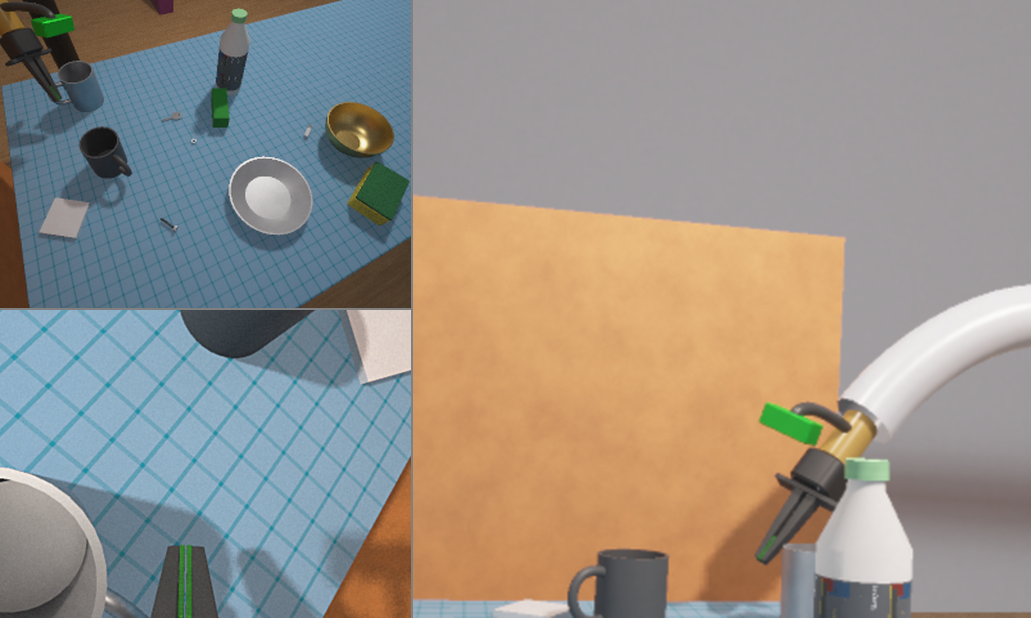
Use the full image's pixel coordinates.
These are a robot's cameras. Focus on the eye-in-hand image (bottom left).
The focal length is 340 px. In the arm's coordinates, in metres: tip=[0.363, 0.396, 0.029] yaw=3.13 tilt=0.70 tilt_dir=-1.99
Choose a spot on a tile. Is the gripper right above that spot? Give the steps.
Tile: pixel (381, 333)
Spot straight below the gripper: (150, 530)
Offset right in the image ≈ 0.173 m
Offset up in the image ≈ 0.143 m
Image right, in the arm's axes = (cos(yaw), sin(yaw)) = (cos(3.13), sin(3.13)) = (-1.000, 0.012)
Image up, in the arm's axes = (-sin(yaw), cos(yaw)) = (-0.012, -1.000)
Move = offset right × image right + offset up × image up = 0.173 × (-1.000, 0.012) + 0.143 × (-0.012, -1.000) = (-0.175, -0.141) m
Goal = tip + move = (0.363, 0.396) + (-0.175, -0.141) = (0.188, 0.255) m
Length of the move = √((-0.175)² + (-0.141)²) = 0.225 m
Lined up (within 0.02 m)? 0.225 ≥ 0.02, so no
